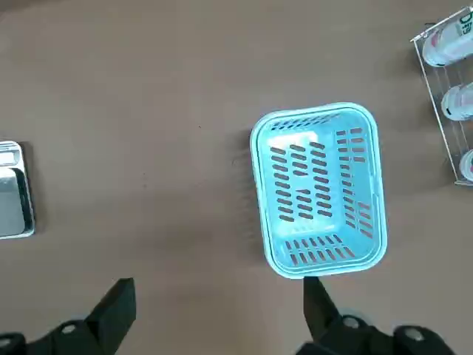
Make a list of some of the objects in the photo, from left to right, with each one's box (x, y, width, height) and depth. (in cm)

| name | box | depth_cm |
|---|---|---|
| silver metal tray | [0, 141, 35, 98] | 59.0 |
| light blue plastic basket | [251, 103, 136, 175] | 59.1 |
| metal wire rack | [411, 5, 62, 181] | 58.4 |
| white bottle | [422, 12, 51, 55] | 48.0 |

